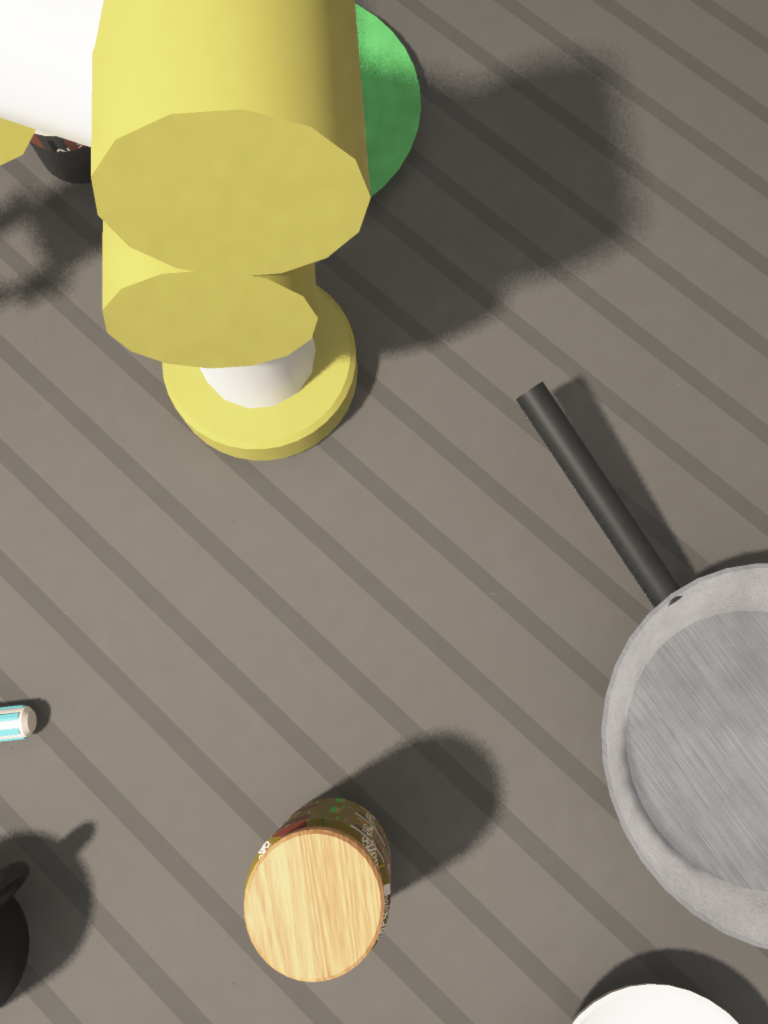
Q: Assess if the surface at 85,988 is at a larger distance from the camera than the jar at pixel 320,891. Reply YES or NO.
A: YES
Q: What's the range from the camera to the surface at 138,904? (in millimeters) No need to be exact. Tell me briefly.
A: The surface at 138,904 sits 544 mm from the camera.
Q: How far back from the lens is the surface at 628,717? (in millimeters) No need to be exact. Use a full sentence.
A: The photo places the surface at 628,717 at a depth of 566 mm.
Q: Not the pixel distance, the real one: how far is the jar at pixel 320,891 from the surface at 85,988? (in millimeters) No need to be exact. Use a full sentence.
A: Measured point to point, the jar at pixel 320,891 and the surface at 85,988 are 228 mm apart.
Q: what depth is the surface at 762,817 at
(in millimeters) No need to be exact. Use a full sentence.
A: The distance from the camera to the surface at 762,817 is 550 mm.
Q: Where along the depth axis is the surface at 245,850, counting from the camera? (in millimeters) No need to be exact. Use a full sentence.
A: The estimated depth of the surface at 245,850 from the camera is 551 mm.
